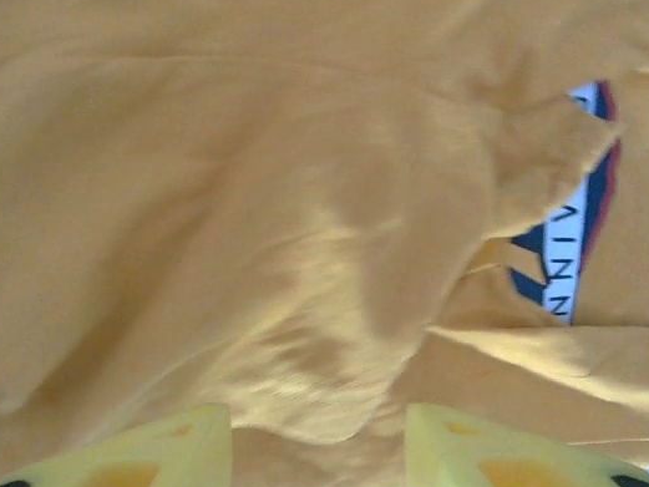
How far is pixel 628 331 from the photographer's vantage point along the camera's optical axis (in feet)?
0.735

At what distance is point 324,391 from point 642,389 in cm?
15.7

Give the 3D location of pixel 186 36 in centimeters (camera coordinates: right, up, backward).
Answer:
(-4.7, 7.0, -16.3)

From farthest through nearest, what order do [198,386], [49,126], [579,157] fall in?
[579,157], [198,386], [49,126]

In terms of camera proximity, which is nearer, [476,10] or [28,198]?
[28,198]

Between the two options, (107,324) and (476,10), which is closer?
(107,324)

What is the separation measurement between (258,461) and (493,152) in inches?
6.05

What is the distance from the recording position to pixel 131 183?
16.5 cm

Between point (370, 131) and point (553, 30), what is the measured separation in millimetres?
90

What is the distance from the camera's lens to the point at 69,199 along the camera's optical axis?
160 mm

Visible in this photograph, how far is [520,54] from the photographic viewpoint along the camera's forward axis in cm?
19.6

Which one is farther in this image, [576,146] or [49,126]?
[576,146]

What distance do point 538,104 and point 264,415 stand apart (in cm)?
16.5

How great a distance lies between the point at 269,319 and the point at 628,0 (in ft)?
0.650

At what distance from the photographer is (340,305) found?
0.181 meters

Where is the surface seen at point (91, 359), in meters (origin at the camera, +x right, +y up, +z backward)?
(-0.080, -0.040, -0.166)

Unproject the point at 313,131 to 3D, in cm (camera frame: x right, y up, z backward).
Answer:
(-0.4, 4.1, -17.7)

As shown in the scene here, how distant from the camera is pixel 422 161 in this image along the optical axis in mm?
185

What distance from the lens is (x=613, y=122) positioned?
0.210m

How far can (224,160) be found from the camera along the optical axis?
17.1 cm

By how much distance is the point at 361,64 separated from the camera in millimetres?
180

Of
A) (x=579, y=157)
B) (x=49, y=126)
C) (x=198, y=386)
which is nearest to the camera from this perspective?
(x=49, y=126)

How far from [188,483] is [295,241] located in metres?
0.117
